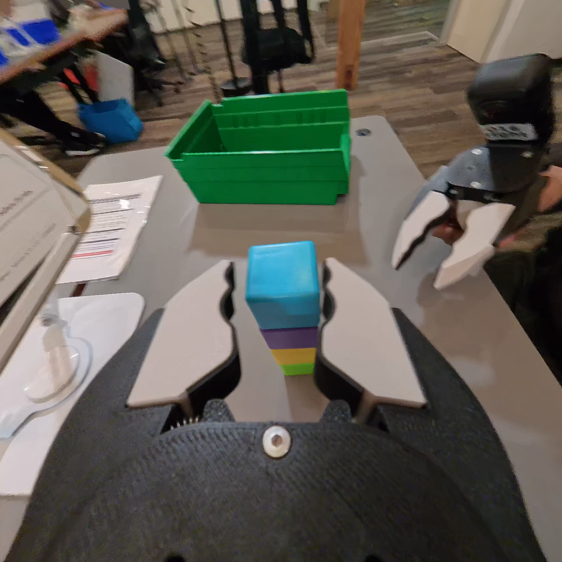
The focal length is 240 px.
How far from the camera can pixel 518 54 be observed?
2083 mm

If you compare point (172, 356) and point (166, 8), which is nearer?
point (172, 356)

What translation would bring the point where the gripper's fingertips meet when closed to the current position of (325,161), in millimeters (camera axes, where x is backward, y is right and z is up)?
(-195, 65, 163)

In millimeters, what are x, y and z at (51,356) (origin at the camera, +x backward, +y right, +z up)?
(-299, -291, -95)

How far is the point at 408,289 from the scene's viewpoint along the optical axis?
0.305 meters

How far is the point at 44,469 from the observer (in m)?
0.049

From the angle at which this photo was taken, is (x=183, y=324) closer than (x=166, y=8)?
Yes

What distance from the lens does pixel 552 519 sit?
0.180 m

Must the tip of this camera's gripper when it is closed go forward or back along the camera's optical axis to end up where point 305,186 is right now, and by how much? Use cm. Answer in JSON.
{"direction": "forward", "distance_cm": 24.2}

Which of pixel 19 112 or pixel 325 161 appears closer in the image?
pixel 325 161

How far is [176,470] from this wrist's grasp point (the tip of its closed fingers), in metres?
0.111

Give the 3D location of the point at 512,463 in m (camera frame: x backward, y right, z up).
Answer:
(-0.200, 0.197, -0.155)

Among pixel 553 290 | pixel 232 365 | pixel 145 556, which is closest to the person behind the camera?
pixel 145 556

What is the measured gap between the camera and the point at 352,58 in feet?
7.235

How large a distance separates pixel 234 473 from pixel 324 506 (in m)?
0.017

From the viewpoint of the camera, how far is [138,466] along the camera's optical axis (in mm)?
46

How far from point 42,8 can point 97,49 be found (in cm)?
343.2

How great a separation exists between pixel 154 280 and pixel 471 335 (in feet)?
1.401

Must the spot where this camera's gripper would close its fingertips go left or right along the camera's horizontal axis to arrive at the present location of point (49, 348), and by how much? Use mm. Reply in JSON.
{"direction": "left", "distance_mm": 303}

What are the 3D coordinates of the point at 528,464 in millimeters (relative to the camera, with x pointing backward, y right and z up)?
(-199, 209, -155)

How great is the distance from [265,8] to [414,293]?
7.180m

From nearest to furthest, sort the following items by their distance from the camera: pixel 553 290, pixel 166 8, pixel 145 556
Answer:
pixel 145 556
pixel 553 290
pixel 166 8

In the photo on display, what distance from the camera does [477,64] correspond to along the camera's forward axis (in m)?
2.396

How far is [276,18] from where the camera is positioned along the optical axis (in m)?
1.536

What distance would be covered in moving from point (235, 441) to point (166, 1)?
6.724 meters

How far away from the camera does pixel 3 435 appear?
25.3 centimetres

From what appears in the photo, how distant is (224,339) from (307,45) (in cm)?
240.6
